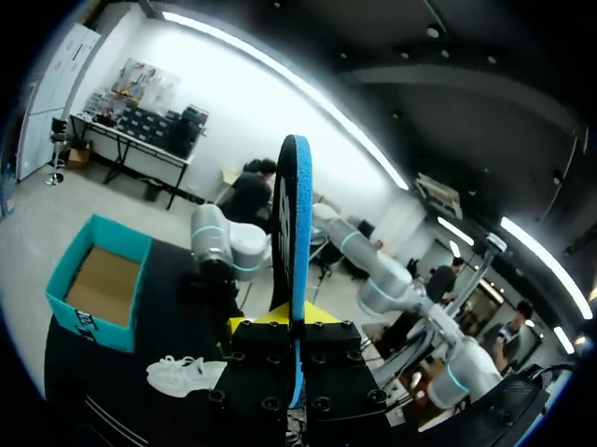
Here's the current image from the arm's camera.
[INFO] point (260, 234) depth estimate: 54cm
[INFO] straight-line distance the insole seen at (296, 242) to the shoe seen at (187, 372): 51cm
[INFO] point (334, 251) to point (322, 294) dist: 90cm
